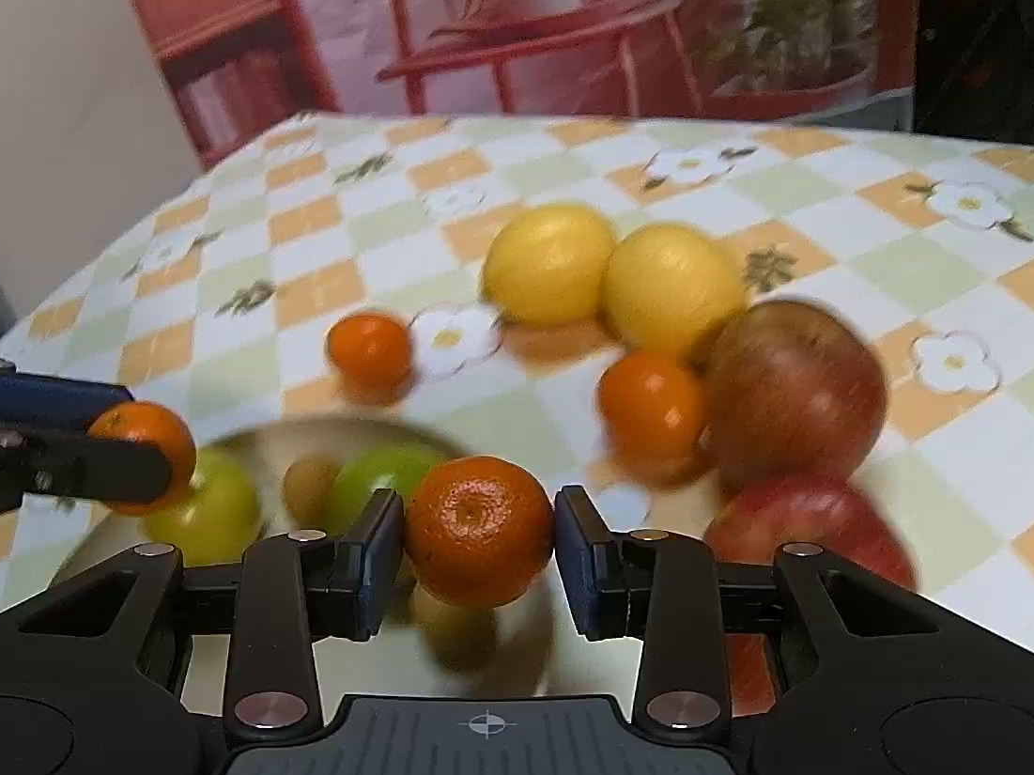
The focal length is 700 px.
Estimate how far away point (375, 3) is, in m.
0.857
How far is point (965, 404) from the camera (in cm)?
22.6
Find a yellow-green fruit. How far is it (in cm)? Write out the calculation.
Position in the image: (545, 266)
Edge pixels: (531, 325), (562, 203)
Apparent size = √((562 - 531)² + (325 - 203)²) = 126 px
True size ≈ 5.6 cm
Distance from the camera = focal length × true size / apparent size = 700 × 5.6 / 126 = 31.1 cm
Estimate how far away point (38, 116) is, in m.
1.078
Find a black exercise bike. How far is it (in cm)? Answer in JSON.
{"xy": [1014, 41], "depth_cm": 86.9}
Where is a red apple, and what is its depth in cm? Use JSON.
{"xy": [794, 389], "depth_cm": 19.1}
